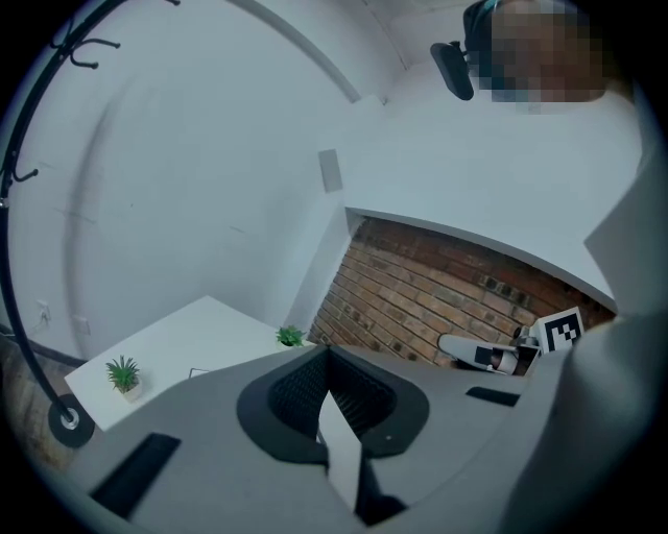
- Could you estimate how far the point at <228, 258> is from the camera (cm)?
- Roughly 67.3 cm from the viewpoint.
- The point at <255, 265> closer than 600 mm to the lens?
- no
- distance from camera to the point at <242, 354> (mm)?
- I'd say 414 mm.
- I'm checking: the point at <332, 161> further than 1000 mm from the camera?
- no
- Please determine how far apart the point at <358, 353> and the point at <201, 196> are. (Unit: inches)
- It comes to 30.9 in.
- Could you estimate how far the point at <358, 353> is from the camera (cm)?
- That's 9.4 cm.
